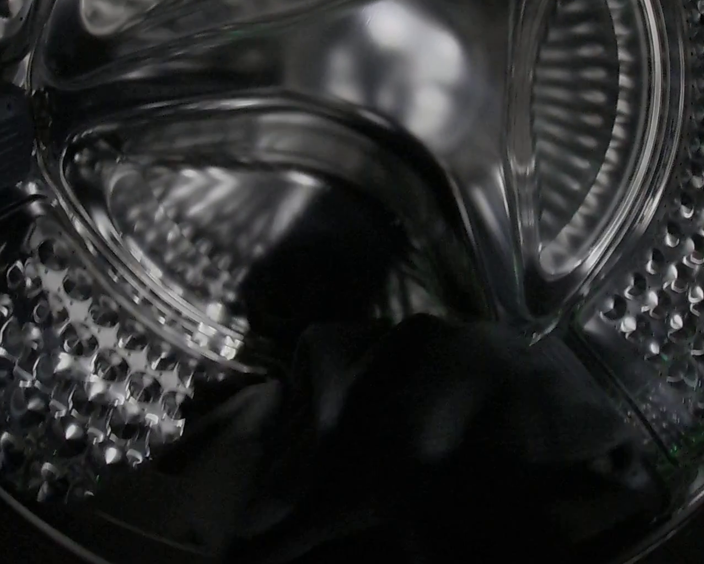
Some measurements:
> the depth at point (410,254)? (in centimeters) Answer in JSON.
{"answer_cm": 17.7}
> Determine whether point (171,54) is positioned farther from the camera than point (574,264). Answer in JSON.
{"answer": false}
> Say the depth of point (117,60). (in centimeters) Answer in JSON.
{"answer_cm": 10.4}
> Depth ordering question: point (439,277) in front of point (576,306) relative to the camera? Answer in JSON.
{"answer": true}
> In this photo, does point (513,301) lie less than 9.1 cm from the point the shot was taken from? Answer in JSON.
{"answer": false}
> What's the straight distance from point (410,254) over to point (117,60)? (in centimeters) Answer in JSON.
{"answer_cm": 21.6}
